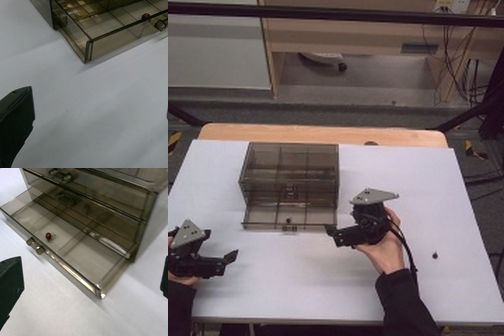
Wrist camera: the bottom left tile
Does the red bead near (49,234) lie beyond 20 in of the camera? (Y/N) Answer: N.
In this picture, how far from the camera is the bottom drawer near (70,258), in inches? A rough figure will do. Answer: 8 in.
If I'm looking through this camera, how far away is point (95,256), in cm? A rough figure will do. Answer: About 21 cm from the camera.
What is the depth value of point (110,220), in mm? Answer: It's roughly 179 mm from the lens.
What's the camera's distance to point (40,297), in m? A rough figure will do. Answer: That's 0.18 m.
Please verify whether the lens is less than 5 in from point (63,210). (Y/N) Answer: N.
